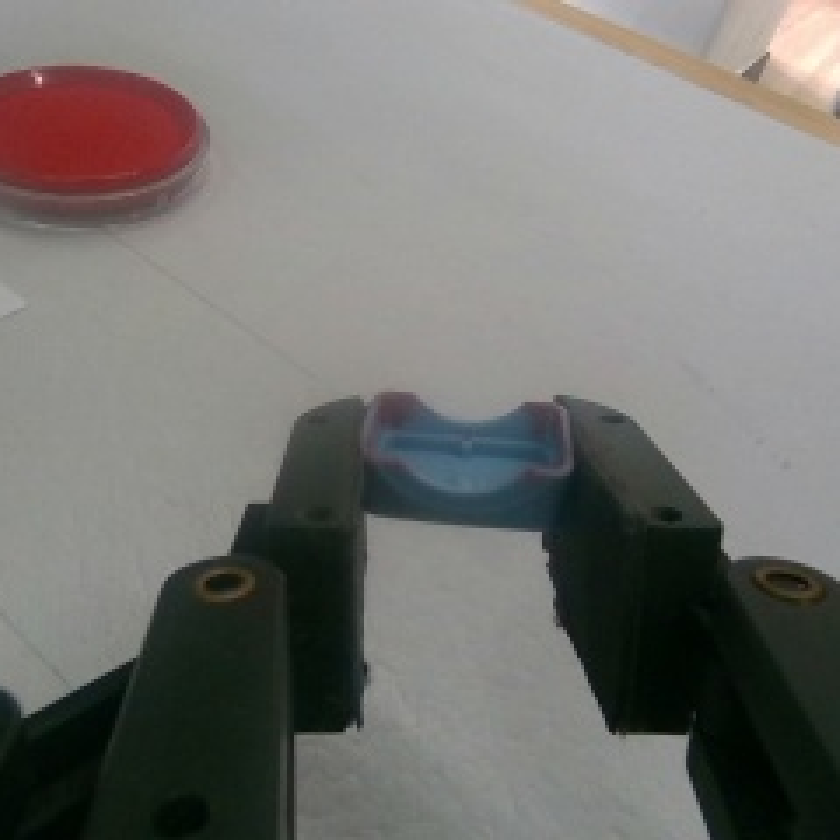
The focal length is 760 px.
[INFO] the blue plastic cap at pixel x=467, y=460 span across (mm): 11
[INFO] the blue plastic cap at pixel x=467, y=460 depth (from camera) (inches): 3.2
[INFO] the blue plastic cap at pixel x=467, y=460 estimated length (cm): 2.3
